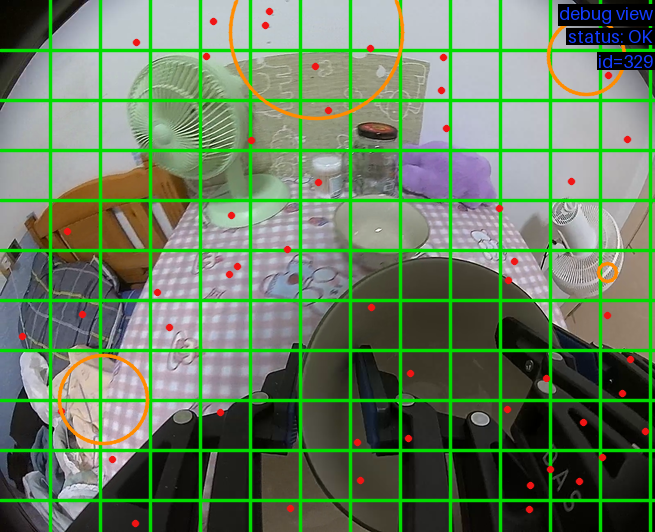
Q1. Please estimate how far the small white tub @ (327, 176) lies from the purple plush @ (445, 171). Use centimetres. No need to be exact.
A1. 23

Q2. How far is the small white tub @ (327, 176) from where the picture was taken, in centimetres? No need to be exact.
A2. 43

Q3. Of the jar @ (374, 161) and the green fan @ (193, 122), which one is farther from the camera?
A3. jar

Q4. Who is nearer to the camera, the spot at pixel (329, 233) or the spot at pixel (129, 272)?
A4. spot at pixel (329, 233)

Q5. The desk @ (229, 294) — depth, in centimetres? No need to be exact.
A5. 33

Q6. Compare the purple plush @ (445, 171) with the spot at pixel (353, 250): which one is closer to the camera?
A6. spot at pixel (353, 250)

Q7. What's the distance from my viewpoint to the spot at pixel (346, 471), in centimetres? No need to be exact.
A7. 8

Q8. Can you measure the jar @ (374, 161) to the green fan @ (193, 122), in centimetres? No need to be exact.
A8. 30

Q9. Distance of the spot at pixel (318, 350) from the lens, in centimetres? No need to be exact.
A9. 9

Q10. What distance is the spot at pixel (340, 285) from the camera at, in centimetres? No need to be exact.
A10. 34

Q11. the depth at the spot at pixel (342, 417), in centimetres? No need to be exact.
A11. 11

